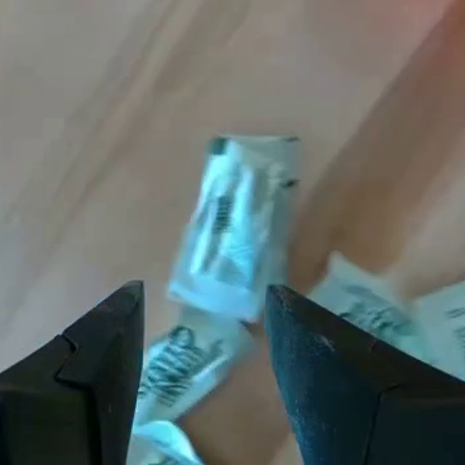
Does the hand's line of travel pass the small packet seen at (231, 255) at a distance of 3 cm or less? Yes.
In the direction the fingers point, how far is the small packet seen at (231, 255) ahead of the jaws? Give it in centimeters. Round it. 4
